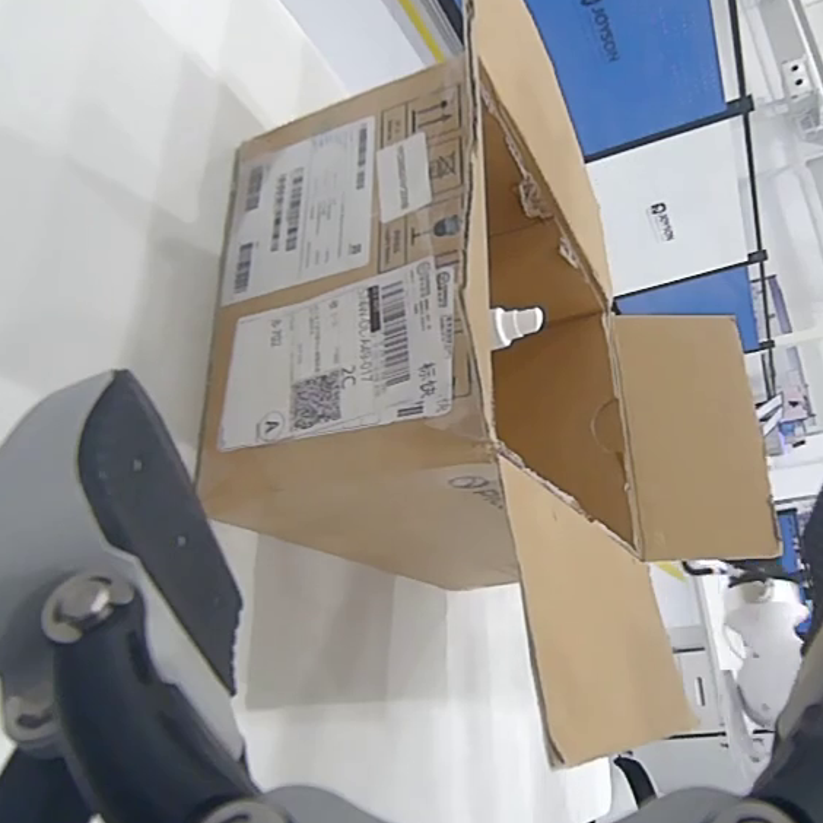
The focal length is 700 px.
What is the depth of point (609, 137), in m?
3.231
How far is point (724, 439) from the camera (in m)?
0.615
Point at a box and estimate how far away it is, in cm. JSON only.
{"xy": [371, 429], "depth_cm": 31.3}
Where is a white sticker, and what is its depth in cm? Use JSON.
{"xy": [364, 355], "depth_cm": 33.0}
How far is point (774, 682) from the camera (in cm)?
60.8
